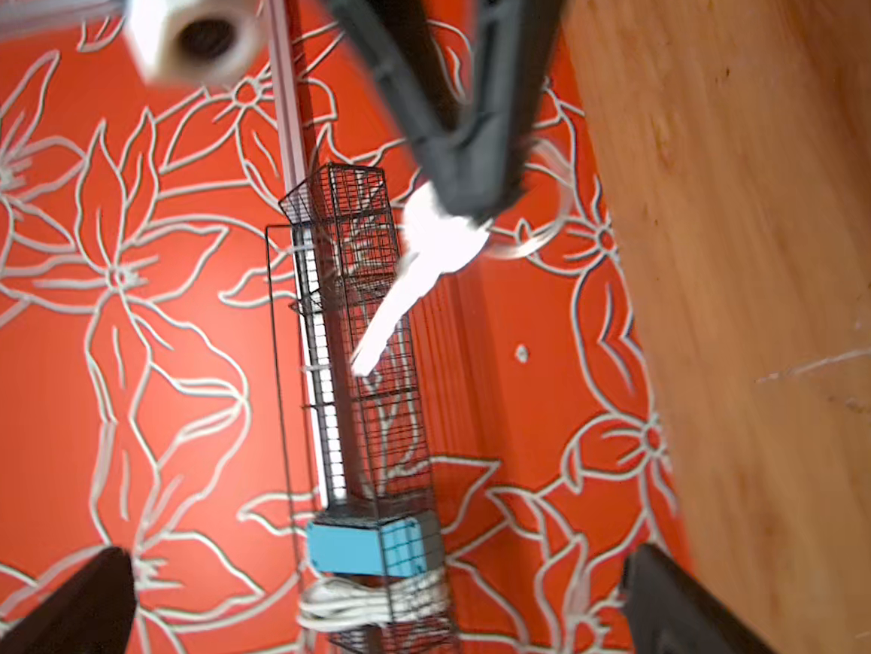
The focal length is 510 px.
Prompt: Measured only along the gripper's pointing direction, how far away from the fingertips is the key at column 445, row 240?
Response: 3.7 centimeters

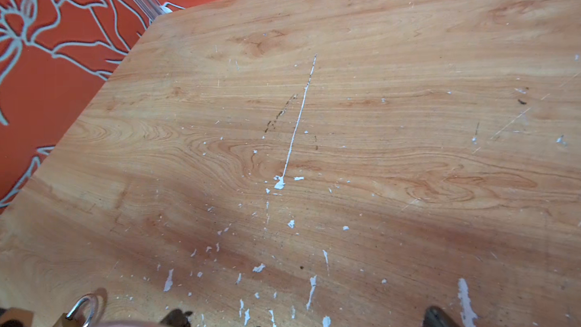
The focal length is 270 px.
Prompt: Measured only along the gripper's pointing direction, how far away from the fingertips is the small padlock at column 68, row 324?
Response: 12.1 centimeters

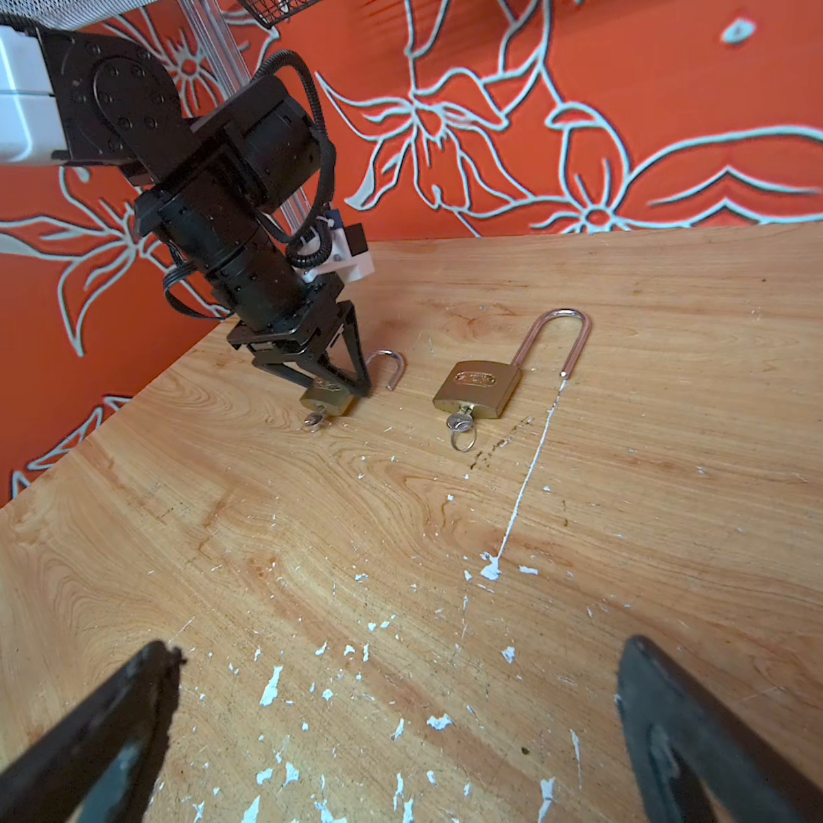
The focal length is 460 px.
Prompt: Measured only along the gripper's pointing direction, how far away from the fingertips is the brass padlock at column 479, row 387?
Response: 26.0 centimeters

